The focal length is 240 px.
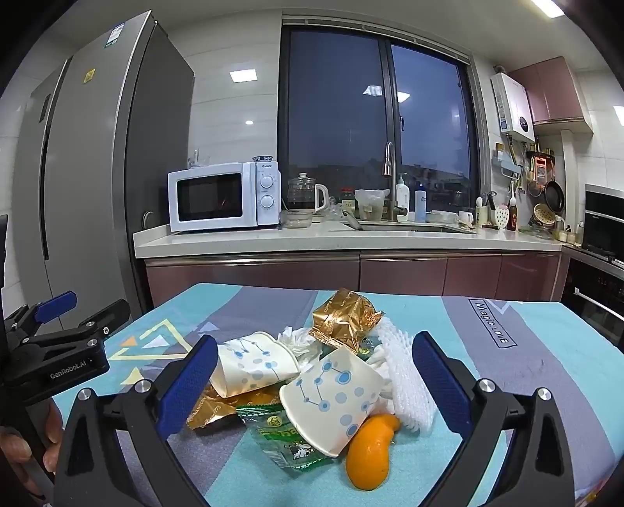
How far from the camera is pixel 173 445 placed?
0.476ft

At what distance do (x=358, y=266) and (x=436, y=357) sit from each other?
0.655m

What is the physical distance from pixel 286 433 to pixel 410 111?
5.674 feet

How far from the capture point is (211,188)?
814 mm

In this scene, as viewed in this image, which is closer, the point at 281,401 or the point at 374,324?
the point at 281,401

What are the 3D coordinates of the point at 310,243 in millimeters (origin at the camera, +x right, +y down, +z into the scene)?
(-10, -76, 705)

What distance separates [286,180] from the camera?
120.4cm

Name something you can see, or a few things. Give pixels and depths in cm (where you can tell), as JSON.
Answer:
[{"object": "crumpled gold foil wrapper", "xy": [343, 317], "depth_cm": 28.2}, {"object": "tall grey refrigerator", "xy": [98, 155]}, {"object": "green printed plastic sachet", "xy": [284, 437], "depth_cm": 15.5}, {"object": "white foam fruit net", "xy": [406, 378]}, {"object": "white microwave oven", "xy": [224, 197], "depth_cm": 82.7}]

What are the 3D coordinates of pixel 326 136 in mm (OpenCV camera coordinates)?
(74, -769, 1236)

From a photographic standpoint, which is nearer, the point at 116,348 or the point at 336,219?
the point at 116,348

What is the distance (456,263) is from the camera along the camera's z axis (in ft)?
2.517

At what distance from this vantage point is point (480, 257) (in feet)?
2.547

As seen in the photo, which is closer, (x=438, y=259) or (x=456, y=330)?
(x=456, y=330)

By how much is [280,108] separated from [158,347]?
1.323 meters

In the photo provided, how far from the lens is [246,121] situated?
1.055 metres

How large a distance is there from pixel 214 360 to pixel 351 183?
4.486 ft

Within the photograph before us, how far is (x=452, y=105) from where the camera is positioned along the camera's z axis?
1243mm

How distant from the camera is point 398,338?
244 millimetres
